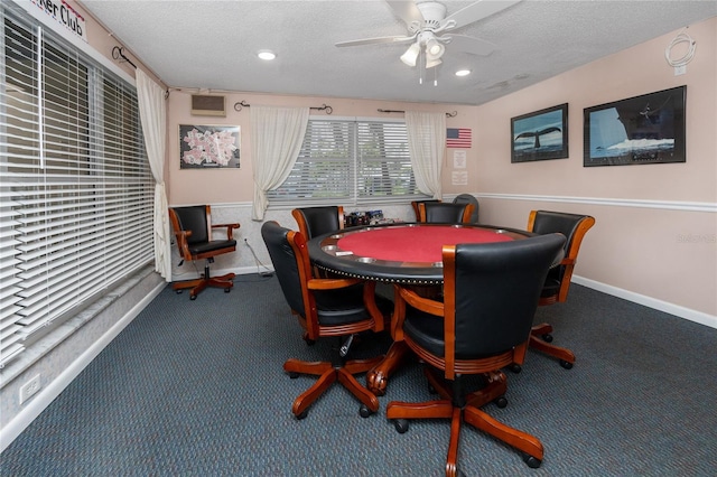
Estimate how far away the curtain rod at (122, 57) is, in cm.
283.6
